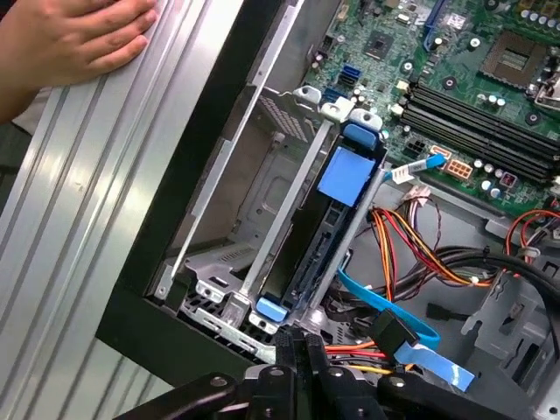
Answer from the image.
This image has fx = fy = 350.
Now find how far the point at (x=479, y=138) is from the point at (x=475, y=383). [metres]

0.203 metres.

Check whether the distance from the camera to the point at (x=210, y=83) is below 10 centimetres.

No.

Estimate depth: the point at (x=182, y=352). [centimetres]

18.4 centimetres.

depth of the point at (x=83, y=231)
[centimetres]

39.1 centimetres.

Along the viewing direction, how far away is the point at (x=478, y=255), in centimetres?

26.5 centimetres.

